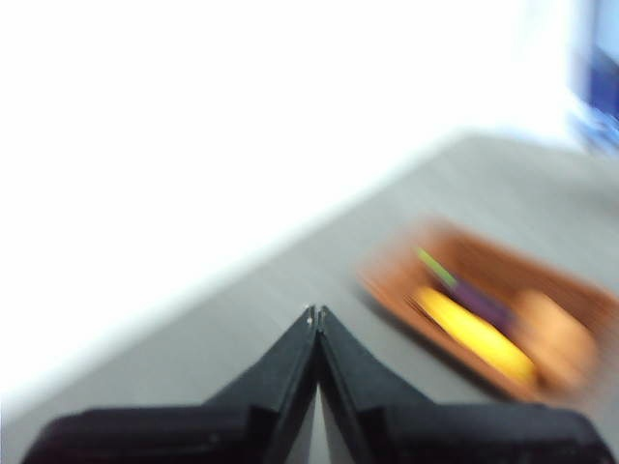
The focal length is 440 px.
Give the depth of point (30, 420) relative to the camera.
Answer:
65.5 centimetres or so.
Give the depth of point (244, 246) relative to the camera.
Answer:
85.2 centimetres or so.
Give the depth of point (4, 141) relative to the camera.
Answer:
54.5 centimetres or so.
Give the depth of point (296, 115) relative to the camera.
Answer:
80.1 centimetres or so.
